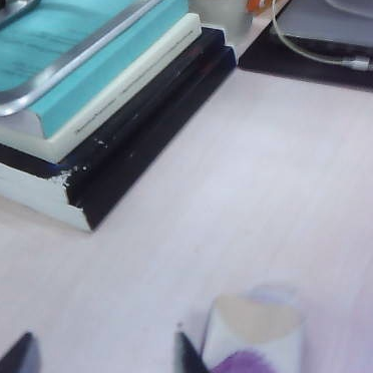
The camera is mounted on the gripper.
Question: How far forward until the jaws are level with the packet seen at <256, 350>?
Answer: about 10.5 cm

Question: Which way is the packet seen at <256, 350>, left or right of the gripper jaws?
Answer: right

